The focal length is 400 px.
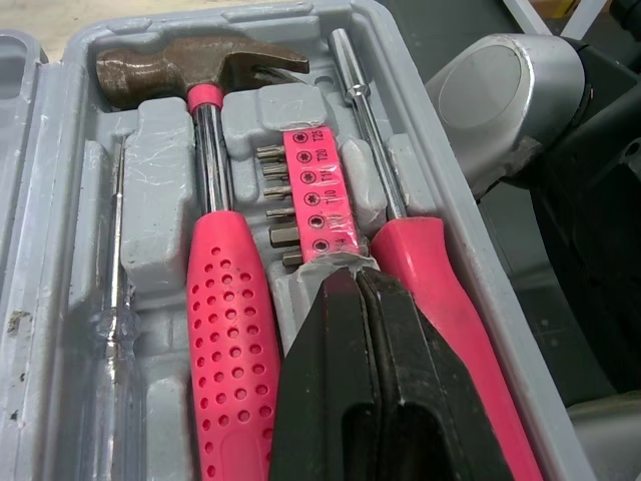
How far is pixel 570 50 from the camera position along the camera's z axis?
0.757 ft

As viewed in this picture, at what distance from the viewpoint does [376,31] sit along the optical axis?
14.7 centimetres

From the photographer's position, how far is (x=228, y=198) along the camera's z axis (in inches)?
4.62

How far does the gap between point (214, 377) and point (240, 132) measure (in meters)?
0.07

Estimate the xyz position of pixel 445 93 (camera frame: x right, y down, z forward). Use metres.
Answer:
(0.090, -0.108, 0.287)

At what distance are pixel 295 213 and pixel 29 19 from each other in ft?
0.52

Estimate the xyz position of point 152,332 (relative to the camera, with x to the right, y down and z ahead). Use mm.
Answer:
(-44, 23, 102)

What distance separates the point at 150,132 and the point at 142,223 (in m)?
0.03

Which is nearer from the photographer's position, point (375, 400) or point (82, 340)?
point (375, 400)

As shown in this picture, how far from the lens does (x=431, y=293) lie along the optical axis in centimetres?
9.9

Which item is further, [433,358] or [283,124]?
[283,124]

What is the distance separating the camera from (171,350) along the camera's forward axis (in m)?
0.10

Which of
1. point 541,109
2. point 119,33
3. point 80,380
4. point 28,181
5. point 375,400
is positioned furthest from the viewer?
point 541,109

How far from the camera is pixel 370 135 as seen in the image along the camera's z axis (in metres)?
0.13

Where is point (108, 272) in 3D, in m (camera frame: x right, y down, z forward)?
(-0.057, 0.008, 0.105)

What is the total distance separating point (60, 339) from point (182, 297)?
1.15 inches

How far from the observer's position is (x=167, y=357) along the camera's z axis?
0.10 metres

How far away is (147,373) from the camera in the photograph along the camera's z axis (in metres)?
0.10

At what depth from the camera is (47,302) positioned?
95 millimetres

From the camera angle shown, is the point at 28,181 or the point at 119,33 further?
the point at 119,33

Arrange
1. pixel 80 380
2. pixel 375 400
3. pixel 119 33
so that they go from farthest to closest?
pixel 119 33, pixel 80 380, pixel 375 400

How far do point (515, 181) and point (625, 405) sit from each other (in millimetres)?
147
